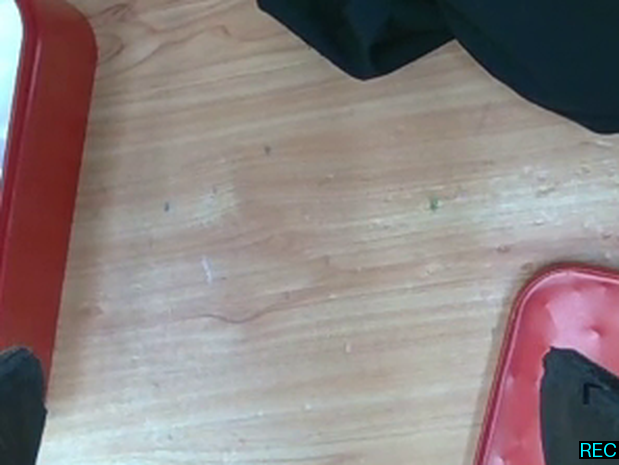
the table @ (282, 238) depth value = 34.9 cm.
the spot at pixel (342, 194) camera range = 34.4 cm.
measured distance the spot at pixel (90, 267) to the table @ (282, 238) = 7.8 cm.
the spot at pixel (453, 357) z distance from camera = 34.4 cm.
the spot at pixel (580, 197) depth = 33.4 cm.
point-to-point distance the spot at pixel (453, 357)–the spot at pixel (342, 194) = 7.6 cm.
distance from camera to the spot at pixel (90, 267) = 35.9 cm.
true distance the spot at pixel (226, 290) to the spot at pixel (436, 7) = 13.3 cm.
